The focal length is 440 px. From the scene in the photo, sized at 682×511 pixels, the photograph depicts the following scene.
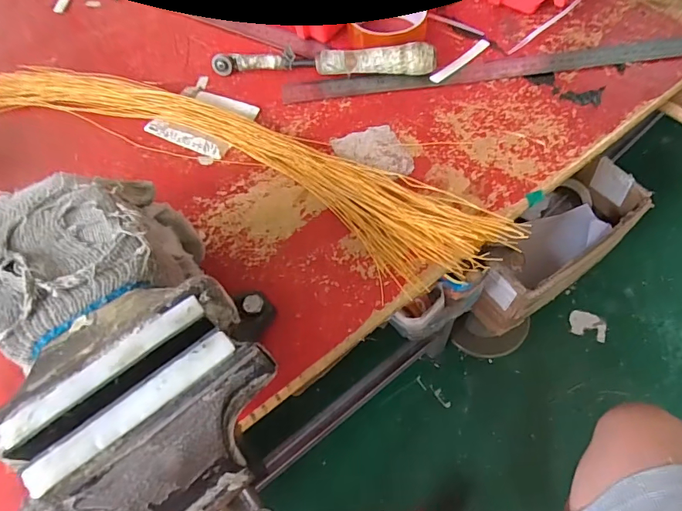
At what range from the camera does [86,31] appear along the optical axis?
0.538 m

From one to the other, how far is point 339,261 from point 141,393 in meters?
0.191

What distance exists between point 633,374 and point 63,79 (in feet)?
3.972

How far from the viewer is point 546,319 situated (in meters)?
1.090

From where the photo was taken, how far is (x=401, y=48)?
0.427 m

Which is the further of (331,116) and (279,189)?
(331,116)

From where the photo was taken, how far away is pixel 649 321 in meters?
1.066

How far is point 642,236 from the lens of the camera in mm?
1173

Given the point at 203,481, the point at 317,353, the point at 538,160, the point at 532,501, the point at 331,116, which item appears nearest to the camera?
the point at 203,481

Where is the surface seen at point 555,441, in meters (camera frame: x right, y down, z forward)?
(0.482, 0.416, 0.949)

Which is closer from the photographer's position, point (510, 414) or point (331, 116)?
point (331, 116)

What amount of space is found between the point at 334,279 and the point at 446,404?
2.616 ft

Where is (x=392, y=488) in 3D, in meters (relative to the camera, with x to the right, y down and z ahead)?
(0.114, 0.504, 0.948)

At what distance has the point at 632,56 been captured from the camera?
439mm

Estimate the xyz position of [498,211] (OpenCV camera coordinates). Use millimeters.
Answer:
(131, -37, 356)

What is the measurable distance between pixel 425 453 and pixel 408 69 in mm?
841

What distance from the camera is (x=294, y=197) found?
0.383m

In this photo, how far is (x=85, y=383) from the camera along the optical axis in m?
0.181

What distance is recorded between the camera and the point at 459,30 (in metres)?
0.480

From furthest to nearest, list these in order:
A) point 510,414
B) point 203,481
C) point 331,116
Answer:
point 510,414
point 331,116
point 203,481

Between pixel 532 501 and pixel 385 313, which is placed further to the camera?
pixel 532 501

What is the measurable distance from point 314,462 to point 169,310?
911 mm

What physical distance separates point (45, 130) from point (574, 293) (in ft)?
3.738
